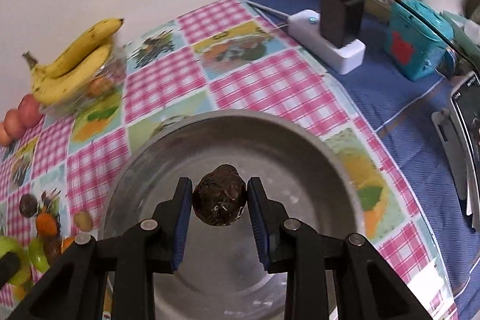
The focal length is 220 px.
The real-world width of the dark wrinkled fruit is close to 1.3 in.
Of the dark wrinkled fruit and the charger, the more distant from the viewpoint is the charger.
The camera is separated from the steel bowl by 8.8 in.
